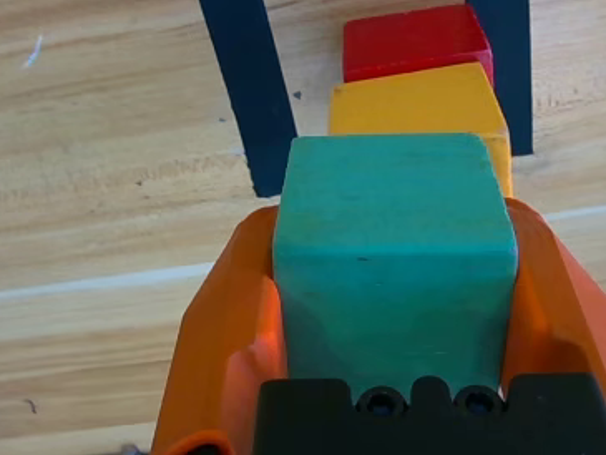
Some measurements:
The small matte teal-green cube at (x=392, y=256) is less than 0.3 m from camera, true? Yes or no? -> Yes
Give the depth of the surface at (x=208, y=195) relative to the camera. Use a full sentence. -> Measured from the camera, the surface at (x=208, y=195) is 0.247 m away.
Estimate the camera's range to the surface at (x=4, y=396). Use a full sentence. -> The scene depth at the surface at (x=4, y=396) is 0.321 m.
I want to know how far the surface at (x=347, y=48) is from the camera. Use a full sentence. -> By my estimate, the surface at (x=347, y=48) is 0.187 m from the camera.
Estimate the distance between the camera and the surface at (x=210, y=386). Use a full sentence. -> The estimated depth of the surface at (x=210, y=386) from the camera is 0.091 m.
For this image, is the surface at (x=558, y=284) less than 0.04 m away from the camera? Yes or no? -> No
